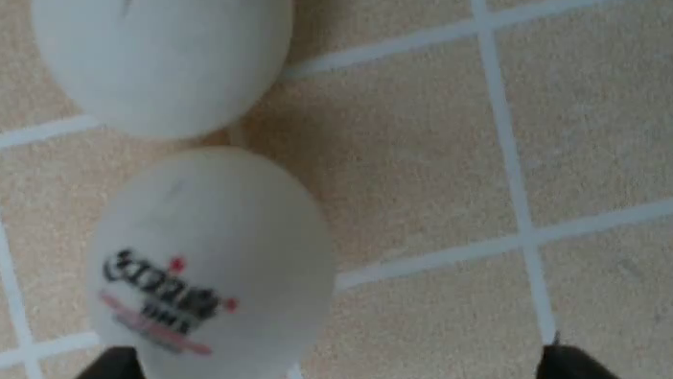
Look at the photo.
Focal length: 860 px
Please verify whether the lens is less than 8 cm from the spot at pixel (12, 259). Return JSON.
Answer:
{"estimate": false}
Length of the straight line joining the spot at pixel (75, 195) and the spot at pixel (96, 61) in cm? Return JSON.
Answer:
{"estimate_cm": 4.5}
Say how far the spot at pixel (580, 326) is from the spot at pixel (12, 259). (in cm) Return JSON.
Answer:
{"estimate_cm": 10.6}
I want to know how far the spot at pixel (127, 223) is from the camera. (in cm) Return JSON.
Answer:
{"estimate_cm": 12.9}
Tell me how far it is between the spot at pixel (40, 221) and the spot at pixel (70, 303). (in cm) Return JSON.
Answer:
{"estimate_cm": 1.6}
Give the depth of the spot at pixel (580, 326) relative to the camera. (in cm) Return JSON.
Answer:
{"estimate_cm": 16.0}
distance camera the spot at pixel (96, 61)
(in cm) Return JSON.
Answer:
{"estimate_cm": 12.2}
I'm checking: the spot at pixel (75, 195) further than 30 cm from the camera? Return JSON.
Answer:
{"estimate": false}
